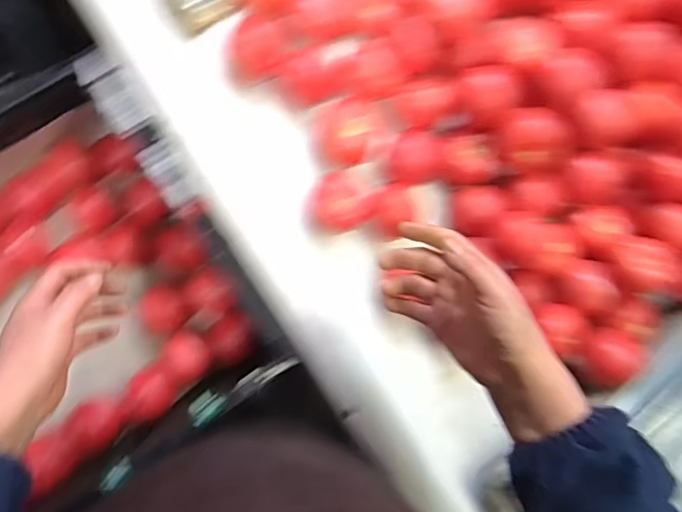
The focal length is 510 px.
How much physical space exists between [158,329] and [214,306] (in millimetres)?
74

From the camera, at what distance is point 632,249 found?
0.576 meters

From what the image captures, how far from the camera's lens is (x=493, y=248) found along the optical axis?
57.6cm

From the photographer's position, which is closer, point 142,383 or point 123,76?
point 123,76

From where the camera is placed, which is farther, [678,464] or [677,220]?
[677,220]

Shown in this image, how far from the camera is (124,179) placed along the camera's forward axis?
63.2cm

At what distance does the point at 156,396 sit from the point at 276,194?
0.948 feet

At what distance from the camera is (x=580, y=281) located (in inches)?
23.63

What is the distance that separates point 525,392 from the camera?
390mm

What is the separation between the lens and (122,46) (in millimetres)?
548

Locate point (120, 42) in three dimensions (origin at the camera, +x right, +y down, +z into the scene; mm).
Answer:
(-247, -238, 549)

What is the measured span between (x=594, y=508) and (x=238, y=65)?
1.708 ft

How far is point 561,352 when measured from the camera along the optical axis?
0.602 meters

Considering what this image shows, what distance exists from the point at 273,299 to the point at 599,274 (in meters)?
0.374

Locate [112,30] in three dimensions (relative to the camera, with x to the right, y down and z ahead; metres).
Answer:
(-0.257, -0.252, 0.549)

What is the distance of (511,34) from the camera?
55.7 cm

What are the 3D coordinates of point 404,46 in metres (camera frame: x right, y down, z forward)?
(0.071, -0.237, 0.572)

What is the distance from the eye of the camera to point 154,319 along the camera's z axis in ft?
2.058

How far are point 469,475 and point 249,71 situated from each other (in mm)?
526

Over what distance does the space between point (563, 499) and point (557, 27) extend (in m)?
0.472
